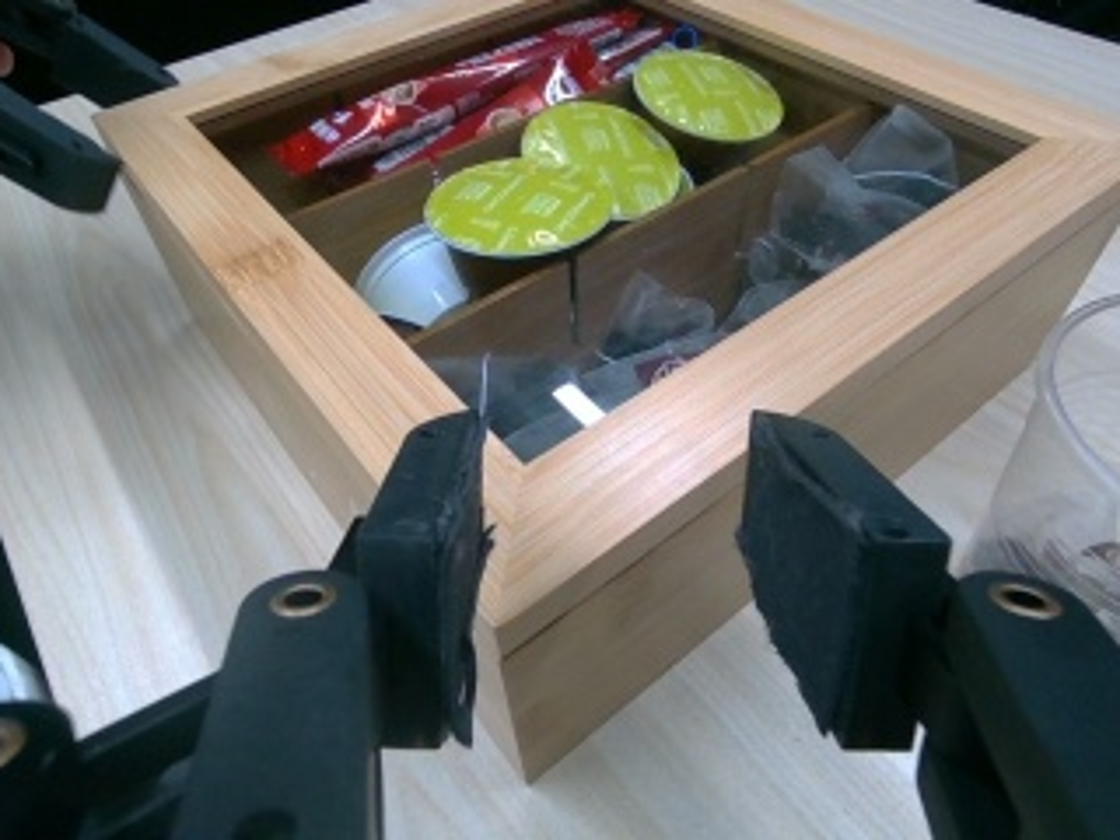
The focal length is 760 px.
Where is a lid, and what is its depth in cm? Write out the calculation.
Location: (701, 92)
Opposite edges: (644, 64), (773, 128)
Size in pixels = √((773 - 644)² + (128 - 64)²) = 144 px
Real size ≈ 5.0 cm
Depth = focal length × real size / size in pixels = 760 × 5.0 / 144 = 26.4 cm
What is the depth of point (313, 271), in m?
0.18
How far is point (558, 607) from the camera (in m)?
0.13
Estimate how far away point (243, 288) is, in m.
0.18
